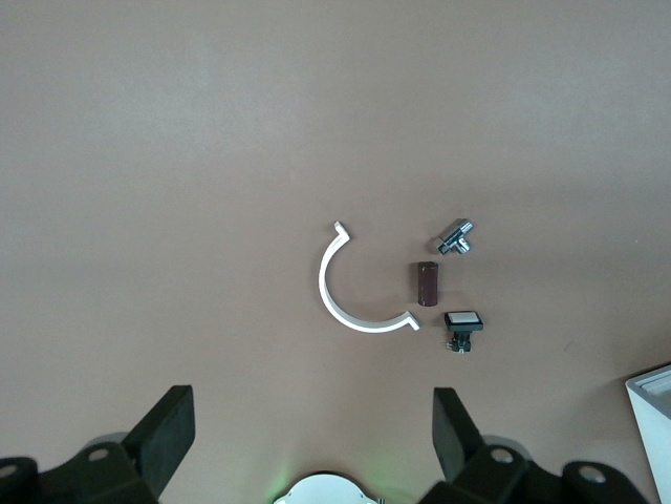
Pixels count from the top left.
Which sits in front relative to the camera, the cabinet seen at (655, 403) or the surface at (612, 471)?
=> The surface at (612, 471) is closer to the camera.
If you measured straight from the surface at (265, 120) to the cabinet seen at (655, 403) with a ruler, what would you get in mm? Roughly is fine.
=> About 682 millimeters.
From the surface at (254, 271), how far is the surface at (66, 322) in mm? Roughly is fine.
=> Estimated: 320 millimeters.
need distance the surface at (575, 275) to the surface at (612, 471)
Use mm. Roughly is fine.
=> My estimate is 586 millimeters.
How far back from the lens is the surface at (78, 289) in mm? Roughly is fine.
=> Approximately 629 millimeters.
